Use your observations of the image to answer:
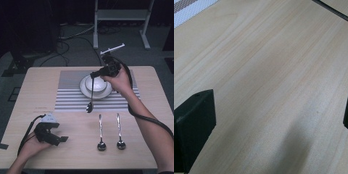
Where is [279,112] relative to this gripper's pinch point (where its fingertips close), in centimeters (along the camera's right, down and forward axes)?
(0.2, 1.3, 1.8)

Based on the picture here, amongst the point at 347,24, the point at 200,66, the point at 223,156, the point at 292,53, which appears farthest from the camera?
the point at 347,24

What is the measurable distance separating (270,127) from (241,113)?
0.026 metres

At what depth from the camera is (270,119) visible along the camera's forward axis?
0.127 meters

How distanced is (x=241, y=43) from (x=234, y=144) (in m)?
0.095

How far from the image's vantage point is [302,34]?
0.173 meters

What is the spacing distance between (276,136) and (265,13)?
136mm

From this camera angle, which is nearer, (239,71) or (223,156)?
(223,156)

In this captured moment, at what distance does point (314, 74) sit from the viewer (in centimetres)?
15.2

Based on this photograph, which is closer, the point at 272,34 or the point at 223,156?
the point at 223,156

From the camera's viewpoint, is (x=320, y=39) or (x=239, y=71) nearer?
(x=239, y=71)

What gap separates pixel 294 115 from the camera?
0.131m

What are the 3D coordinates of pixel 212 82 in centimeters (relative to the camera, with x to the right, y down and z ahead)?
(-4.1, -0.3, 13.4)

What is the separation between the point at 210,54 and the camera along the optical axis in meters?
0.146

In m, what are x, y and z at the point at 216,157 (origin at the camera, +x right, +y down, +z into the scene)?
(-0.031, 0.049, 0.110)

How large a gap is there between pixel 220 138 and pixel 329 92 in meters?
0.104

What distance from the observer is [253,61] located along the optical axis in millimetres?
149

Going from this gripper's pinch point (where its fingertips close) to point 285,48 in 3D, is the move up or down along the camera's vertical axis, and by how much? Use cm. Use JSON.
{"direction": "up", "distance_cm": 4.8}

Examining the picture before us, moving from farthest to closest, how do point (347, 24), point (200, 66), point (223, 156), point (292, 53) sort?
point (347, 24) > point (292, 53) > point (200, 66) > point (223, 156)

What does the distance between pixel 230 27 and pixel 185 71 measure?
6.4cm

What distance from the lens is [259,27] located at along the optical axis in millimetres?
169

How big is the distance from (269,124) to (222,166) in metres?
0.045

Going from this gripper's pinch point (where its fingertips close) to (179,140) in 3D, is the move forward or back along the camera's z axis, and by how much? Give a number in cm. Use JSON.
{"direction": "back", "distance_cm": 5.1}

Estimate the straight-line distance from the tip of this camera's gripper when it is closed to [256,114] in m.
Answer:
0.026

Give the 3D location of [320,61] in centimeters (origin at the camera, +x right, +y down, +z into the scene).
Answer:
(6.2, -2.7, 16.1)

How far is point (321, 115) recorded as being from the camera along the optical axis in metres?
0.135

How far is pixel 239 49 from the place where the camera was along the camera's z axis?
0.503ft
